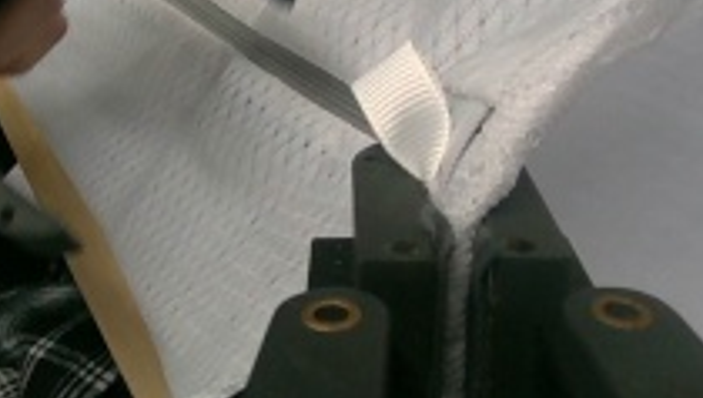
Measured from the camera, point (x=122, y=252) is 0.266 m away.
The vector from point (x=138, y=91) to point (x=520, y=332) has a length of 0.245 m.
distance from point (x=122, y=252) to point (x=232, y=71) is roughly 0.077 m
The distance from the camera to point (x=406, y=235) is 0.085 m.
From where the picture was taken, point (x=138, y=91) is about 0.293 m away.
